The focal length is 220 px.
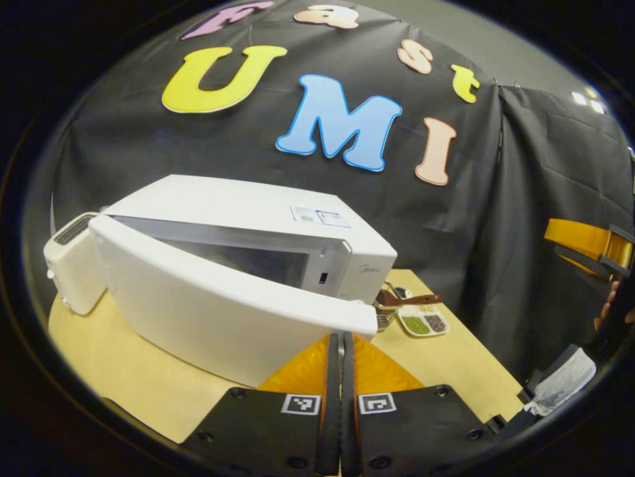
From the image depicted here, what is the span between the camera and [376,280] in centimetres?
31.1

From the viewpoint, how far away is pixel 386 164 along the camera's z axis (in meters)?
0.630

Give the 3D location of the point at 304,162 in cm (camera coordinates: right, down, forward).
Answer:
(-4.1, -24.7, 57.4)

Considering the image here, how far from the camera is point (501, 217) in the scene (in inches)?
25.92

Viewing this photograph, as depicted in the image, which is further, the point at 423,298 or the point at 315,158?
the point at 315,158

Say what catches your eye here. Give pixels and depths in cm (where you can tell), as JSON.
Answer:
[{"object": "white toaster", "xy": [69, 262]}, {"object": "wooden table", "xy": [112, 358]}, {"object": "white microwave", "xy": [231, 205], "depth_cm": 30.5}]

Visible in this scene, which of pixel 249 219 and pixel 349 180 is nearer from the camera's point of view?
pixel 249 219

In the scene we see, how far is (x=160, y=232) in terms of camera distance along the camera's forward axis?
212 millimetres

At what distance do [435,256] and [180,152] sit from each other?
3.406 feet

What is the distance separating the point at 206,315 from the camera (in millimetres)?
148

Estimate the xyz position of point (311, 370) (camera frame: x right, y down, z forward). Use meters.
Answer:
(-0.005, 0.079, 0.093)

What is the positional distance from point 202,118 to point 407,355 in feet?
2.838

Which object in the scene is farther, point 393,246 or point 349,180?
point 393,246

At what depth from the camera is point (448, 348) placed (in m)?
0.426

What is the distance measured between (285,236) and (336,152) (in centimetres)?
43.9

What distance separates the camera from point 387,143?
60.1 centimetres

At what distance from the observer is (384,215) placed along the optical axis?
0.704m

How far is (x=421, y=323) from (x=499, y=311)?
0.597 metres
